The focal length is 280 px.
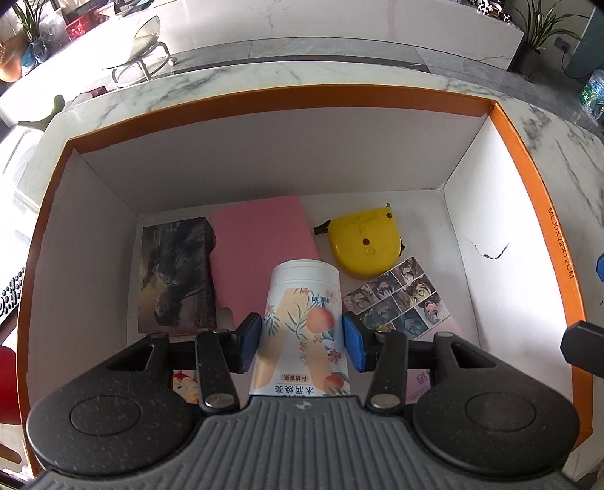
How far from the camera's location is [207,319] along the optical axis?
177 mm

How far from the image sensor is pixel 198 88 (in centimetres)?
30.5

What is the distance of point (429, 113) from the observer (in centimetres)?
14.8

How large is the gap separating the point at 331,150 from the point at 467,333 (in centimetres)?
17.3

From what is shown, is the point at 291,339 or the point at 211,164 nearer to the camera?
the point at 291,339

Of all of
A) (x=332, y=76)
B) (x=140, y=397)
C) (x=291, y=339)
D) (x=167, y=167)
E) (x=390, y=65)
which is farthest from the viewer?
(x=390, y=65)

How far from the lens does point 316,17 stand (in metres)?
0.933

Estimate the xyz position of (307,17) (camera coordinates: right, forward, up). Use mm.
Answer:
(20, 930, 1045)

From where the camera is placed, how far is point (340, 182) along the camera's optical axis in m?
0.216

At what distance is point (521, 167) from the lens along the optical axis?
0.408 ft

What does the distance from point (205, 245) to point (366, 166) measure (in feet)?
0.431

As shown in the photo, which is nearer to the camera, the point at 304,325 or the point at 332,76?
the point at 304,325

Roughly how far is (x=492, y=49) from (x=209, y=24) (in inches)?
56.13

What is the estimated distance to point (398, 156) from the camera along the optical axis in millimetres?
189

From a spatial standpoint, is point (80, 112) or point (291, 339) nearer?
point (291, 339)

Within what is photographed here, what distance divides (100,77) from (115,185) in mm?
1559

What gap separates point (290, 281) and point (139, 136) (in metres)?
0.128

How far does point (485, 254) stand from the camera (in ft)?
0.572

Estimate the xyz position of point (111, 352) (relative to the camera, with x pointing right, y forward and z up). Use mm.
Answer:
(-144, 166, -76)

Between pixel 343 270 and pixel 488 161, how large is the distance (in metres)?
0.134

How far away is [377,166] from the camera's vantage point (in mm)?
198

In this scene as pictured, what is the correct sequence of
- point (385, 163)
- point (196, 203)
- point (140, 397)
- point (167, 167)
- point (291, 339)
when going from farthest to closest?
point (196, 203)
point (385, 163)
point (167, 167)
point (291, 339)
point (140, 397)

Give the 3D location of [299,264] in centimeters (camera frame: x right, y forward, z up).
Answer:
(-0.2, 15.1, -0.7)
